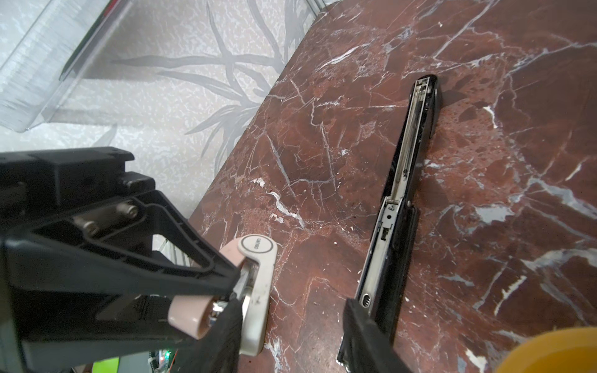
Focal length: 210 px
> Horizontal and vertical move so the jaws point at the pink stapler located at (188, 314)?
1.7 inches left, then 0.0 inches down
